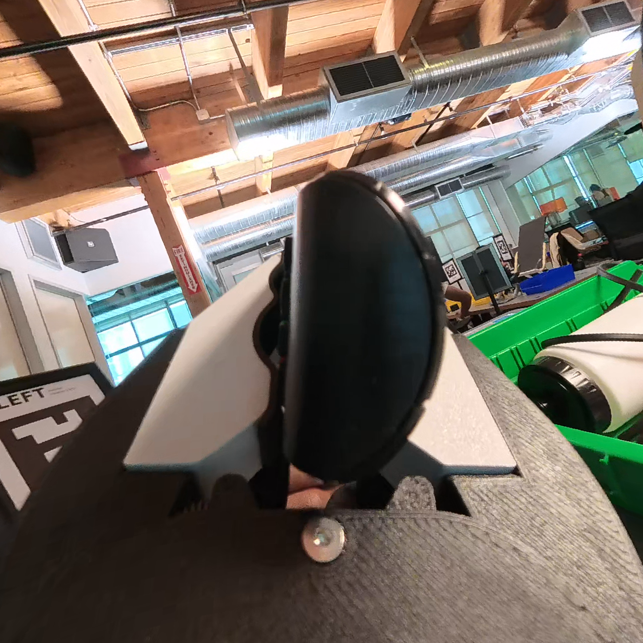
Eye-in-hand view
Query: what depth is point [81, 628] at
Tell me briefly.
Result: Point [81, 628] sits about 0.05 m away.
Query: what depth is point [603, 207] at
Tell me briefly.
Result: Point [603, 207] sits about 3.23 m away.
Query: what depth is point [572, 228] at
Tell me briefly.
Result: Point [572, 228] sits about 4.18 m away.
Query: what depth is point [240, 108] at
Tell me briefly.
Result: Point [240, 108] sits about 2.65 m away.
Query: what depth is point [619, 417] at
Tell me briefly.
Result: Point [619, 417] sits about 0.26 m away.
